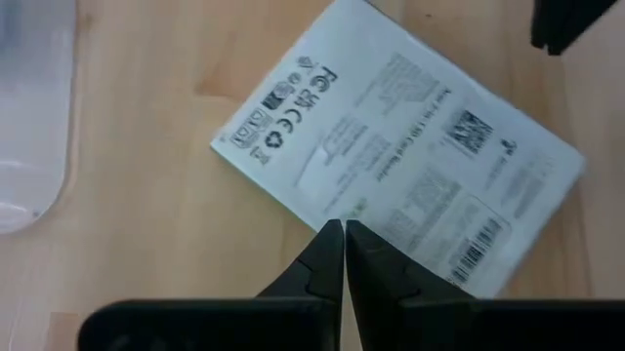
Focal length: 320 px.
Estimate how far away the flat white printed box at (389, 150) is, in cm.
11.7
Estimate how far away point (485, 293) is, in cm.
11.0
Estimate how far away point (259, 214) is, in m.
0.127
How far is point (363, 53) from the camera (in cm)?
12.3
